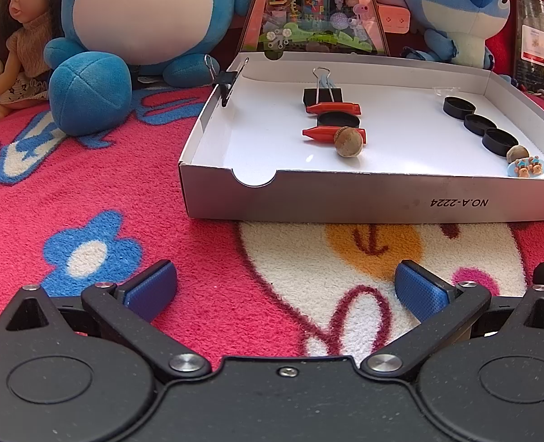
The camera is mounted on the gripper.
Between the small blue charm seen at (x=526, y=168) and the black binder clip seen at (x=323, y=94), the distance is 7.1 in.
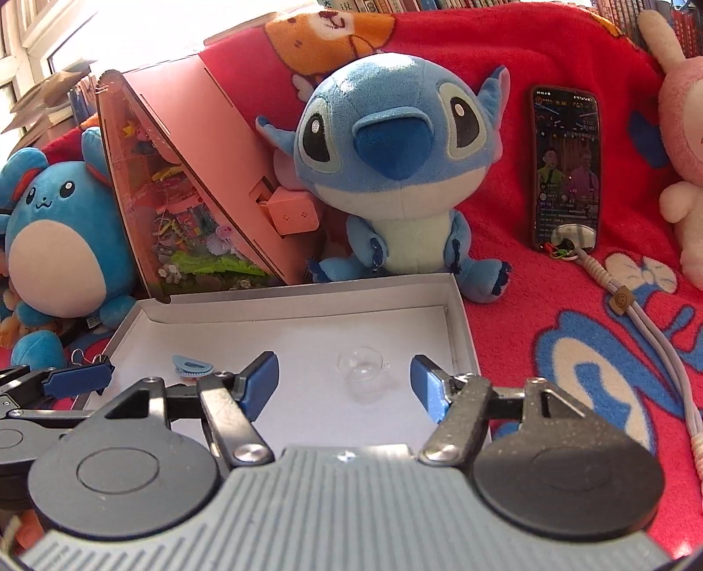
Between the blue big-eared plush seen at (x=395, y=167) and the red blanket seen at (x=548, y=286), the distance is 6.7 in.
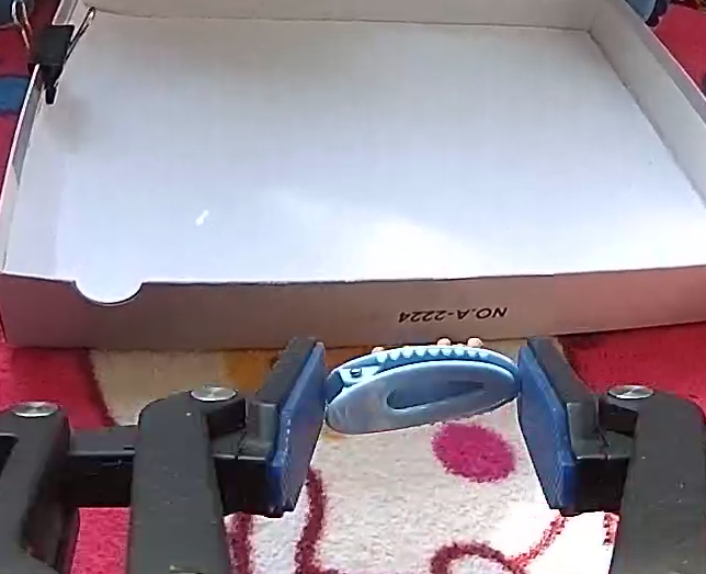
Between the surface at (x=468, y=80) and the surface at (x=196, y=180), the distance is 6.2 in.
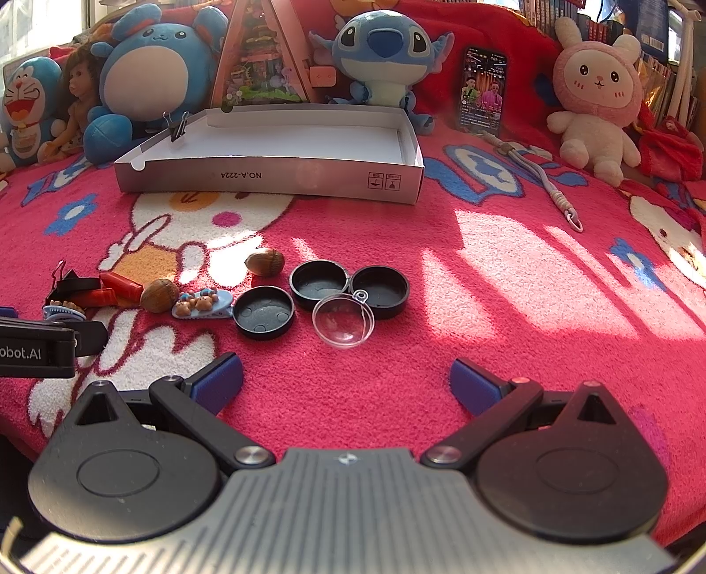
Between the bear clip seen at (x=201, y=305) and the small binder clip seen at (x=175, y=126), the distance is 12.3 in.
